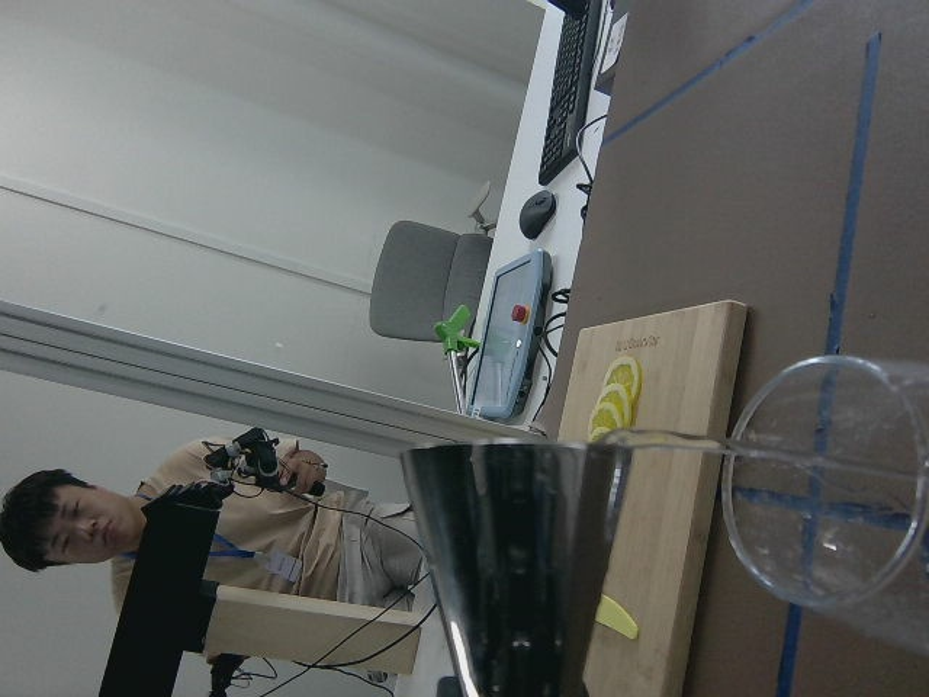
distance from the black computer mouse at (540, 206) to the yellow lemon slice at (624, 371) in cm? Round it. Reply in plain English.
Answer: My estimate is 70 centimetres.
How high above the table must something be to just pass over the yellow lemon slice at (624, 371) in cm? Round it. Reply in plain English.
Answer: Its top is 2 centimetres up.
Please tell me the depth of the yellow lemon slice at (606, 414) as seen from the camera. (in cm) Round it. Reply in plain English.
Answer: Roughly 61 centimetres from the viewpoint.
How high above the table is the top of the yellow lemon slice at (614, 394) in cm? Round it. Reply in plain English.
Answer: It reaches 3 centimetres.
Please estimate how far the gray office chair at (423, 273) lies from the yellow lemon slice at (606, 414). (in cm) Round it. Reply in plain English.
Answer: About 176 centimetres apart.
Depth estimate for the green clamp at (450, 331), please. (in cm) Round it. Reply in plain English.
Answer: I'd estimate 135 centimetres.
